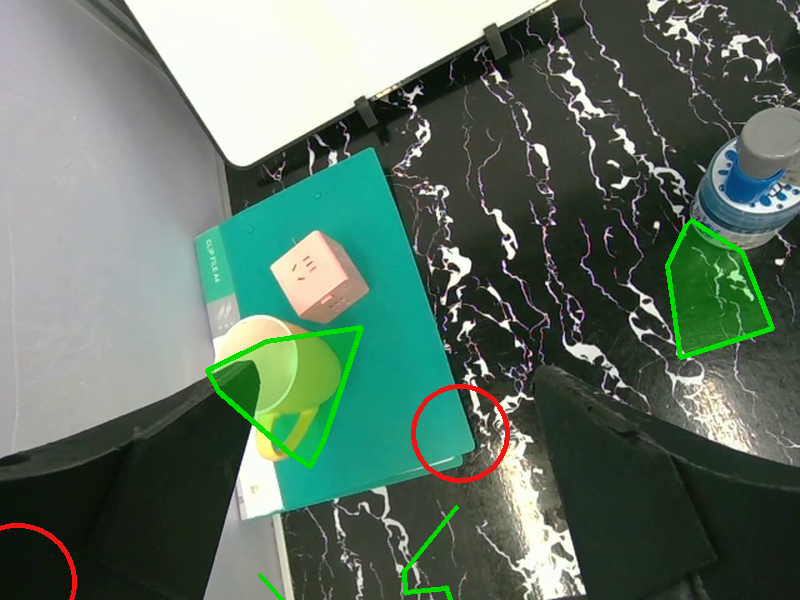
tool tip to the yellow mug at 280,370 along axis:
14.5cm
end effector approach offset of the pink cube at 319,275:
22.4cm
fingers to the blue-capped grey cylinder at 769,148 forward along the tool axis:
15.8cm
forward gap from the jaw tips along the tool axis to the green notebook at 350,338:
20.5cm
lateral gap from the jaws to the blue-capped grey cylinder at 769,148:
right by 20.4cm
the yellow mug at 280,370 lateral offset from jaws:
left by 10.3cm
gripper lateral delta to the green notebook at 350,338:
left by 5.0cm
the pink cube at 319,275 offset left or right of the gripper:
left by 7.4cm
